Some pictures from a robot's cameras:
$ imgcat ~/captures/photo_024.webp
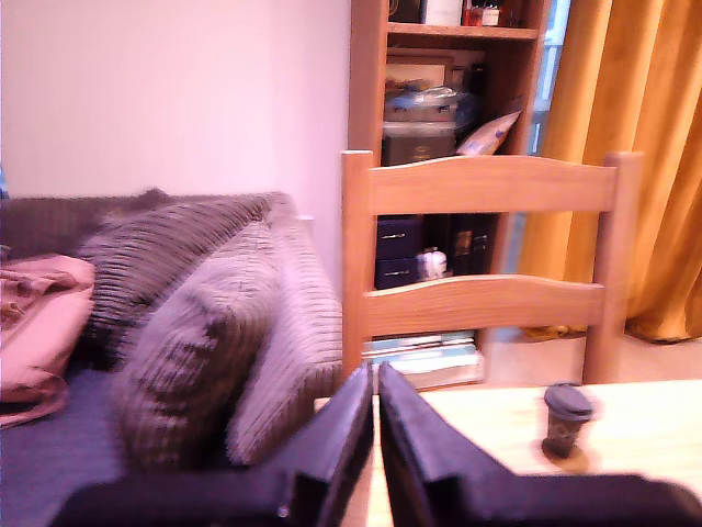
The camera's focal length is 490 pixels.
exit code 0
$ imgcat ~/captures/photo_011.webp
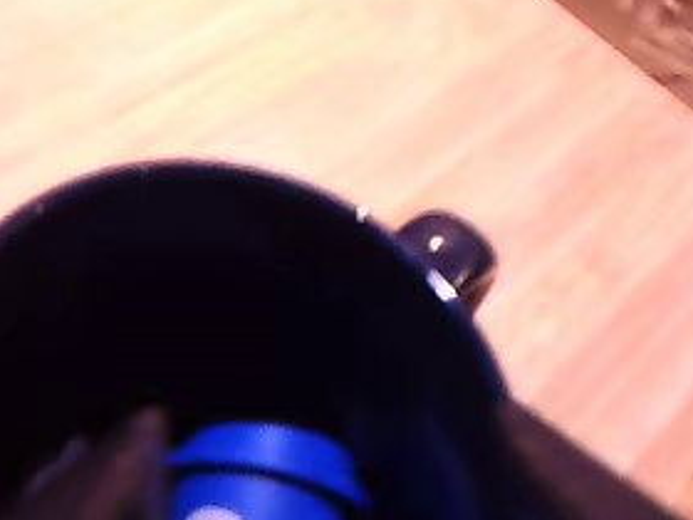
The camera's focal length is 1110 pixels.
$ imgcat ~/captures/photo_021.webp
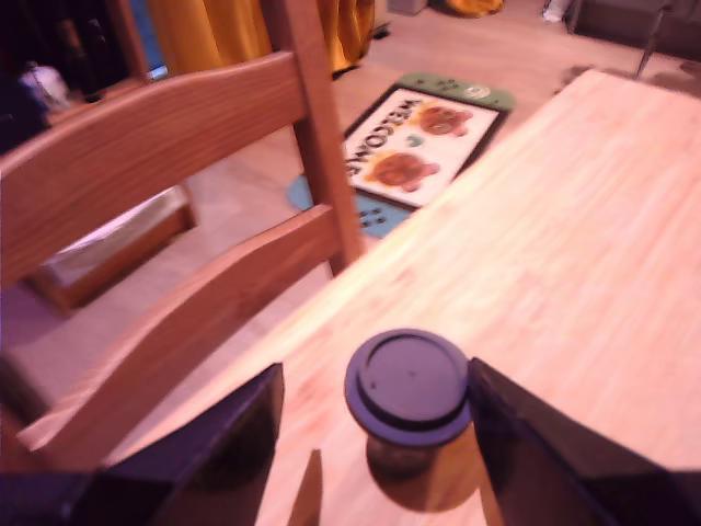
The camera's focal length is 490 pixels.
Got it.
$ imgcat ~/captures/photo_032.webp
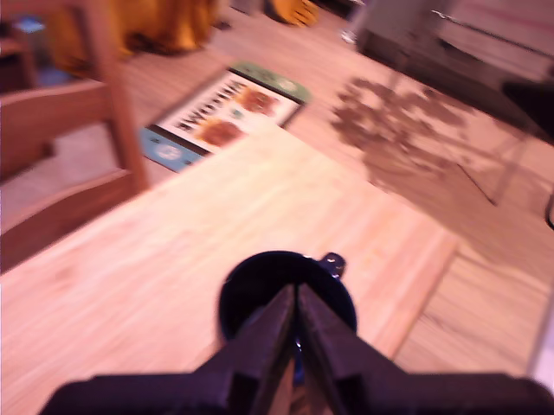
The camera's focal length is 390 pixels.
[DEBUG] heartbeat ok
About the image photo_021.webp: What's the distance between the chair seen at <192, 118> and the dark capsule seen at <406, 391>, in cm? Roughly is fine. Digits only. 25
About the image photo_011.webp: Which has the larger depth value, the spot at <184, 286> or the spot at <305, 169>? spot at <305, 169>
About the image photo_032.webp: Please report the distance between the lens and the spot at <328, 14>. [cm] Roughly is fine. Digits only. 265
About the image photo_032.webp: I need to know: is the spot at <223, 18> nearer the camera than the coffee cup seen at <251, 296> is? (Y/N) N
